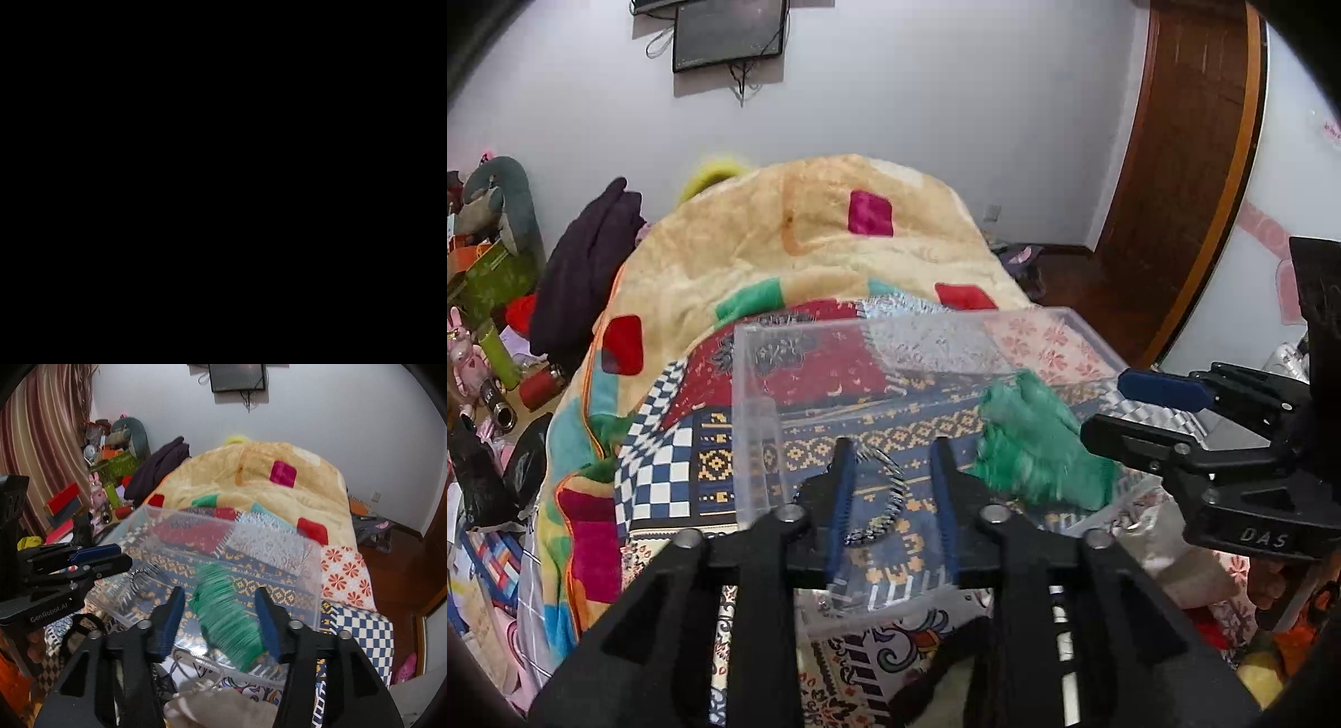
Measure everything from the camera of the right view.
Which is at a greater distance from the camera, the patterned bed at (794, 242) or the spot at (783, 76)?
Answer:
The spot at (783, 76)
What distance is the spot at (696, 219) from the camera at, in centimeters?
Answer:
~49.8 cm
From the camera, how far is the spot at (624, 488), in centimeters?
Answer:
~17.8 cm
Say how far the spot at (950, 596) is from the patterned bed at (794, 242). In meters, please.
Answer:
~0.525 m
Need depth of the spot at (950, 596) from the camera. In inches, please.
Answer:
~6.1 in
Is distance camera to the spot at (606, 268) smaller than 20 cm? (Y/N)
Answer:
N
